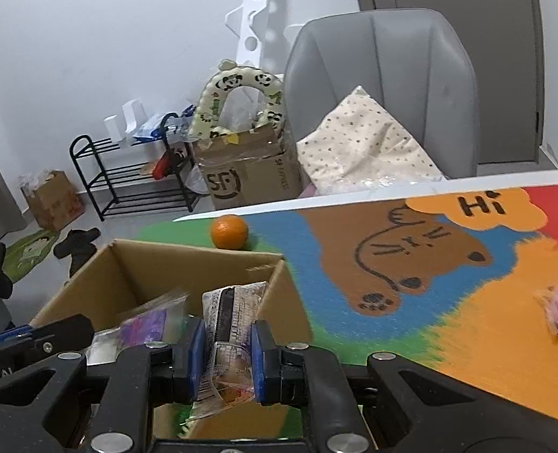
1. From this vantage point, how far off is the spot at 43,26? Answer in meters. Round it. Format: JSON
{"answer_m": 1.75}
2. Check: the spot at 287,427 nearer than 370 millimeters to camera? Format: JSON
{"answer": true}
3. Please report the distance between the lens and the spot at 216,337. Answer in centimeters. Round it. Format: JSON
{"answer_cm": 13}
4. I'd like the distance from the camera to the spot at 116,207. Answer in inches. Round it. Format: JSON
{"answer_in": 88}
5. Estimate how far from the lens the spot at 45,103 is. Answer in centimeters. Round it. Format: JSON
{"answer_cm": 202}
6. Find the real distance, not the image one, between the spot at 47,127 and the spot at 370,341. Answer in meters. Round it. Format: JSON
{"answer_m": 2.44}
